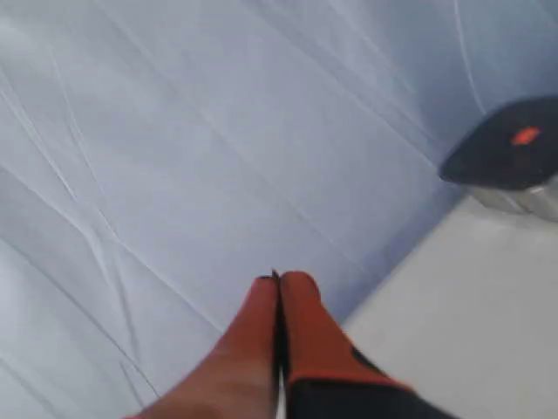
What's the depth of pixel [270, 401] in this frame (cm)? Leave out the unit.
6.5
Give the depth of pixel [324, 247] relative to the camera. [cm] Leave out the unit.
73.0
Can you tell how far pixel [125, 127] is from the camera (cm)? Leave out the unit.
65.8
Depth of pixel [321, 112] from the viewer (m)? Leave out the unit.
0.695
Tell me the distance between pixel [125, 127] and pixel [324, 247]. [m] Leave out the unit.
0.374
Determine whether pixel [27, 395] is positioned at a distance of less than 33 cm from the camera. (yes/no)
No.
